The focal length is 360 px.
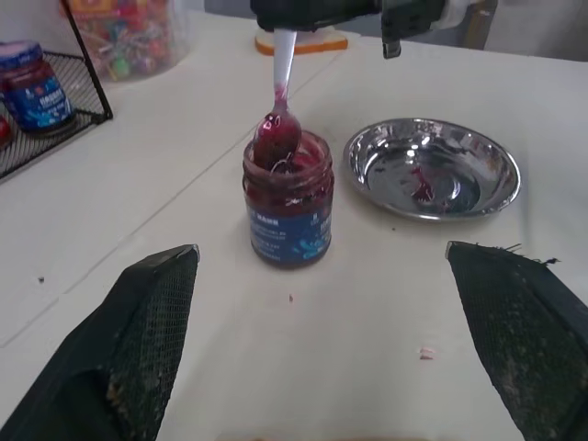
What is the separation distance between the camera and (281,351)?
0.686 feet

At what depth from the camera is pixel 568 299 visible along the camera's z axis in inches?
2.59

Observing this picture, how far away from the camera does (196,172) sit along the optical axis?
1.105 ft

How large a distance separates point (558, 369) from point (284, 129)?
0.555ft

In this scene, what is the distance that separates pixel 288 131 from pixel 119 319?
160mm

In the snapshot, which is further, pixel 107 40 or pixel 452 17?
pixel 107 40

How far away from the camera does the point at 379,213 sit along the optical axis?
0.290 metres

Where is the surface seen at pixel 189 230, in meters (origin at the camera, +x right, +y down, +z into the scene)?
(-0.079, 0.005, 0.284)

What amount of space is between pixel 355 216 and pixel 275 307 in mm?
102

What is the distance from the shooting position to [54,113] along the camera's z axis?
0.377 meters

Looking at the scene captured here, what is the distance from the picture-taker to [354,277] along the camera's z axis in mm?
246

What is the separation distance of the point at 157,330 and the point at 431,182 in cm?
28.6

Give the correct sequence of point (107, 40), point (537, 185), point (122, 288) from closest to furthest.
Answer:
point (122, 288) → point (537, 185) → point (107, 40)

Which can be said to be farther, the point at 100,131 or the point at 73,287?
the point at 100,131

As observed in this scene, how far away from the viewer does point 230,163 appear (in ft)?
1.136

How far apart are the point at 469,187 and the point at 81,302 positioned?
12.05 inches

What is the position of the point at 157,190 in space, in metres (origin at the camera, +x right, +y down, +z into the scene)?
(-0.118, -0.030, 0.320)

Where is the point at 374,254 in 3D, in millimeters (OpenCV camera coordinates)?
(59, 21, 261)

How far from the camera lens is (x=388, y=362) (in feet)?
0.659

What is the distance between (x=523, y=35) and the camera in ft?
3.026

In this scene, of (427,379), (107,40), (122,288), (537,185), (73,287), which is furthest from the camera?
(107,40)

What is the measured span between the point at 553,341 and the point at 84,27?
1.758 feet
